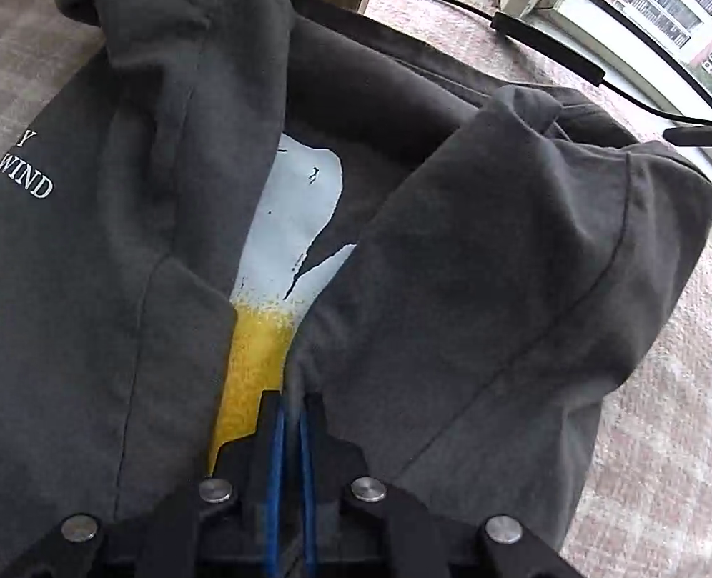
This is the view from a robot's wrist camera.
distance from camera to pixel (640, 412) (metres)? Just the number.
0.173
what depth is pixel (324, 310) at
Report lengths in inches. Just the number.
5.1
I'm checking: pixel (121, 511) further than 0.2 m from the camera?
No
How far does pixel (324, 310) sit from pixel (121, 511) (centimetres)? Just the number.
8.6
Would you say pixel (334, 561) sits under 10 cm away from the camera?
Yes
